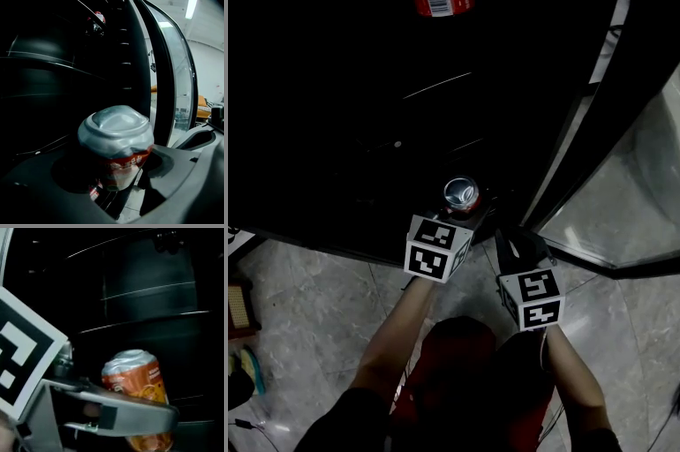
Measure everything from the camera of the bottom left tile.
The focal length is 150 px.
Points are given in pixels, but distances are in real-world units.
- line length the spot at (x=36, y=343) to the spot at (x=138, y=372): 3.4 inches.
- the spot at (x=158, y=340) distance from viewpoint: 16.0 inches.
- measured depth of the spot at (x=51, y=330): 4.2 inches.
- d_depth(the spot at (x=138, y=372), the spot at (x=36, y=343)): 1.4 inches.
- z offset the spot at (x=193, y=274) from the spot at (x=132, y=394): 9.5 inches.
